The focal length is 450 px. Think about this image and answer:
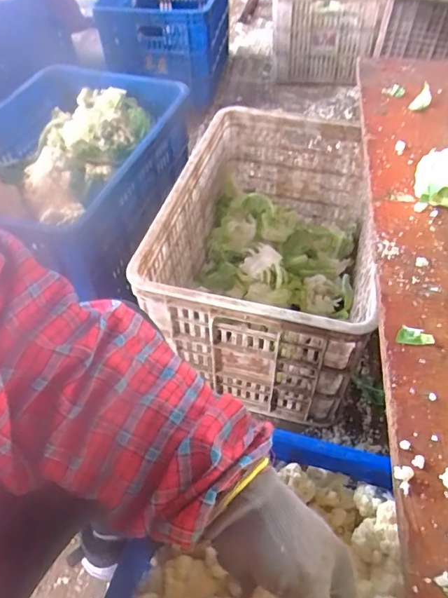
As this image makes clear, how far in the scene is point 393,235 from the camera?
1.933ft

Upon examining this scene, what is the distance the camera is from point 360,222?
1032mm

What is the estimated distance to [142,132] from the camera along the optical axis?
0.955 metres

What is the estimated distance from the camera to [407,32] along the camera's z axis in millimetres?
1484

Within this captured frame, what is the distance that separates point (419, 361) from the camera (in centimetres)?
45.6

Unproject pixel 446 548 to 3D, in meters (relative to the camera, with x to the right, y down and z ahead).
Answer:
(0.172, 0.193, 0.340)

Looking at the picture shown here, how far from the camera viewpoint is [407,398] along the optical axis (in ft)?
1.402

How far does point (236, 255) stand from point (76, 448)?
694 millimetres

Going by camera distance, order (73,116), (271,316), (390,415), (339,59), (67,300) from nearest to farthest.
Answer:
(67,300)
(390,415)
(271,316)
(73,116)
(339,59)

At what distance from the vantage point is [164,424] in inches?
11.32

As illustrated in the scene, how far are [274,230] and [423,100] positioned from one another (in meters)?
0.353

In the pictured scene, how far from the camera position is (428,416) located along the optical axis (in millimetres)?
415

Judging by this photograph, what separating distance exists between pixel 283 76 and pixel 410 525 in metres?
1.514

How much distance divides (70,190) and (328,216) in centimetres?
58.3

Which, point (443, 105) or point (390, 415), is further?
point (443, 105)

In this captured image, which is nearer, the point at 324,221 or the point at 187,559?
the point at 187,559

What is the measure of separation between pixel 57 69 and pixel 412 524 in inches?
46.14

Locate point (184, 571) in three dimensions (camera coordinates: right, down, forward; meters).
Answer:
(-0.036, 0.251, 0.410)

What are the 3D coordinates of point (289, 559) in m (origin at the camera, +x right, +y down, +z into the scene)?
(0.037, 0.147, 0.251)

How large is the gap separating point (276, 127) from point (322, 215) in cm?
24.6

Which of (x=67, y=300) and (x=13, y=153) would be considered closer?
(x=67, y=300)

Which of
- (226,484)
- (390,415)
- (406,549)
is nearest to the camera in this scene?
(226,484)

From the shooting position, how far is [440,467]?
0.381 meters
